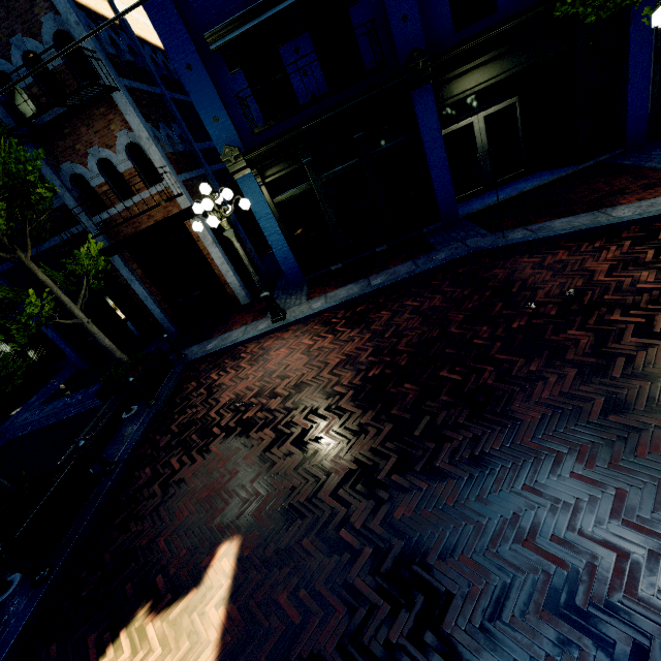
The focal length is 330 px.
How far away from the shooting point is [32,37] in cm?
787

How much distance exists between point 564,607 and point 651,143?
37.5ft

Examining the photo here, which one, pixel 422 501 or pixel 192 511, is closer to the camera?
pixel 422 501

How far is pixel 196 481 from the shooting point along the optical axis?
212 inches

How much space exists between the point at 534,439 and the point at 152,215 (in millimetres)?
10953

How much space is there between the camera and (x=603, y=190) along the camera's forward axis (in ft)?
25.2

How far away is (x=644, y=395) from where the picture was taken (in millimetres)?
3668

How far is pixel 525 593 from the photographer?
9.04ft

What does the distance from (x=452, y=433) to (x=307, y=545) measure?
222cm

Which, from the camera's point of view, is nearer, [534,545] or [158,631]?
[534,545]

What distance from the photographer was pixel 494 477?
3.60 m

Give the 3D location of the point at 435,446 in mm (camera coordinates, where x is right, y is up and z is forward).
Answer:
(1327, -1471, 4184)

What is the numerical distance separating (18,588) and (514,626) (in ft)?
21.8

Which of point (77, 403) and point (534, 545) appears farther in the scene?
point (77, 403)

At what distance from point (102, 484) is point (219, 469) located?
253 cm

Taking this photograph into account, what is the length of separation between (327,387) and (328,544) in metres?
2.67

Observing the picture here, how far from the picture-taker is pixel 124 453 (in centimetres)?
665

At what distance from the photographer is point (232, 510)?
464 cm

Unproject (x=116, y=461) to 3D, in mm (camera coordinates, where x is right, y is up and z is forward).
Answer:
(-4177, -2546, 6441)

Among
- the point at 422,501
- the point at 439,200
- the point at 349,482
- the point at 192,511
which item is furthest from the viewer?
the point at 439,200

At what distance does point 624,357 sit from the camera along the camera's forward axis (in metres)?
4.14

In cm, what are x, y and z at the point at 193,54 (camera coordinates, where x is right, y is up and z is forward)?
(-322, 650, 778)

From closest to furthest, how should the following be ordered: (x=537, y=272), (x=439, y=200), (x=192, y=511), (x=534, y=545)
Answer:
1. (x=534, y=545)
2. (x=192, y=511)
3. (x=537, y=272)
4. (x=439, y=200)
